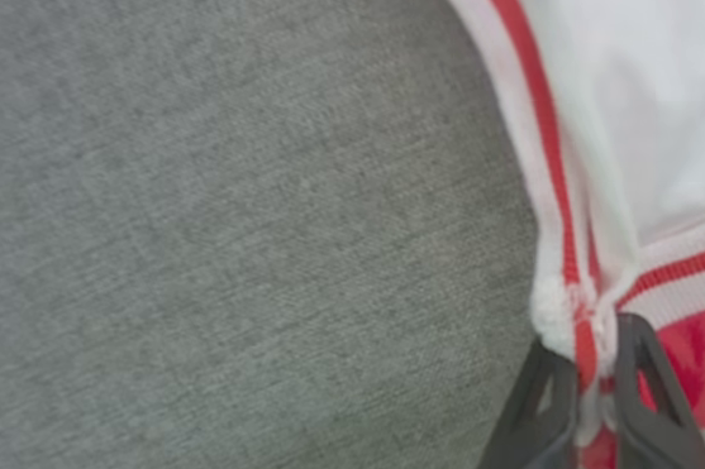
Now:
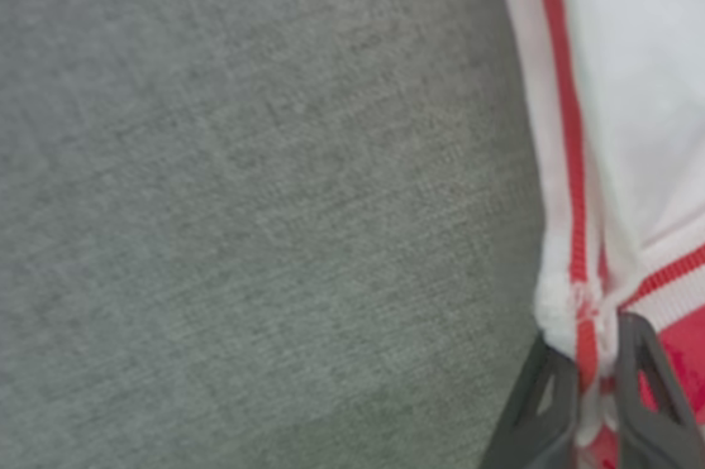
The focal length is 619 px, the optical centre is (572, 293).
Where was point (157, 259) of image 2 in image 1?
out of view
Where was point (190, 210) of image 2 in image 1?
out of view
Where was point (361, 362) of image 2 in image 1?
moved
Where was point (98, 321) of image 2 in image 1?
out of view
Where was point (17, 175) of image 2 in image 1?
out of view
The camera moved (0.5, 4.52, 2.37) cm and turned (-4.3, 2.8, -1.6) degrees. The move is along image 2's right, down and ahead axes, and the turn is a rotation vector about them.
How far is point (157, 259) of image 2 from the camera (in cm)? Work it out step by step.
Same point in image 1: out of view, so can't triangulate
Depth by eye ~ 9.6 cm
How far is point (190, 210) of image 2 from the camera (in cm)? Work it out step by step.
Same point in image 1: out of view, so can't triangulate
Depth by eye ~ 9.6 cm
